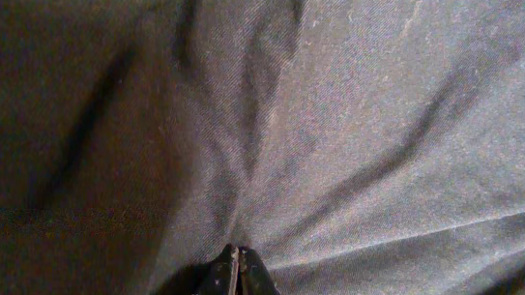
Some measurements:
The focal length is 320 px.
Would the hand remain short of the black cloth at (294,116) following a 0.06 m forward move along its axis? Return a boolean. false
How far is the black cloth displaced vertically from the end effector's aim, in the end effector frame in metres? up: 0.037 m
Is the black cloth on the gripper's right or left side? right
